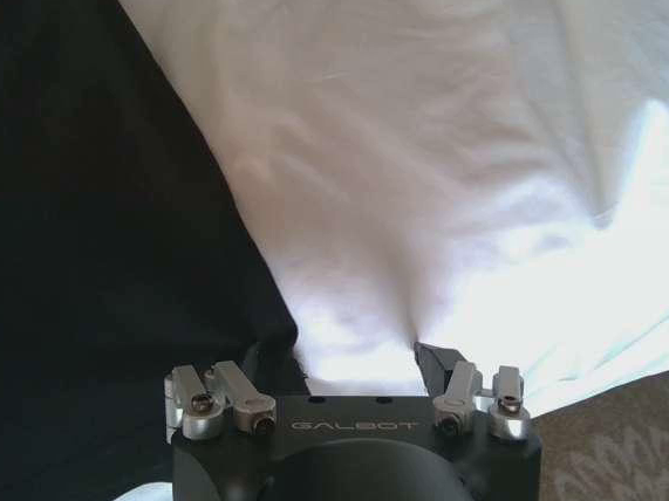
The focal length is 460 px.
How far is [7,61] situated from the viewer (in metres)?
0.26

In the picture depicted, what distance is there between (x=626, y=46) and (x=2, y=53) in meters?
0.36

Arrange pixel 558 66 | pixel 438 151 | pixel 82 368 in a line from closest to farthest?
pixel 82 368 < pixel 438 151 < pixel 558 66

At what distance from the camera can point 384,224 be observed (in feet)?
0.75

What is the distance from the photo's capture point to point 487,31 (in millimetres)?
287

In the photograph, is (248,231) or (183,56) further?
(183,56)

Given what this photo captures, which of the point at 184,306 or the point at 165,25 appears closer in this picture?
the point at 184,306

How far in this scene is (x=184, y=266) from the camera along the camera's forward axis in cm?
22.0

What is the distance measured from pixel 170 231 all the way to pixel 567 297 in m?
0.21

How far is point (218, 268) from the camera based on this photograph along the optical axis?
0.726ft

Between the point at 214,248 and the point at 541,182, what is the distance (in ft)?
0.56

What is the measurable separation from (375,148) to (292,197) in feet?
0.17

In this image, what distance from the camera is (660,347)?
0.28 metres

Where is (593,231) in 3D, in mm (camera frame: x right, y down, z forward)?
(134, -10, 241)

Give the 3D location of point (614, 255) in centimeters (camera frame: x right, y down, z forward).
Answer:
(14.7, 0.3, 24.5)

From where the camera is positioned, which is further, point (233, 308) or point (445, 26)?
point (445, 26)

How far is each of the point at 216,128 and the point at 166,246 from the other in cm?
7.0

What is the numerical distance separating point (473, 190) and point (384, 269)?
0.205 feet

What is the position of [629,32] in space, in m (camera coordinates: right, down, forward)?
(0.169, -0.125, 0.267)

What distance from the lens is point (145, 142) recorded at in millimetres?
240

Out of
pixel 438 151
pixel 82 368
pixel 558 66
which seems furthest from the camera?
pixel 558 66

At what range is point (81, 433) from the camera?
201 millimetres

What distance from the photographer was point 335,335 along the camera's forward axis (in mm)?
227
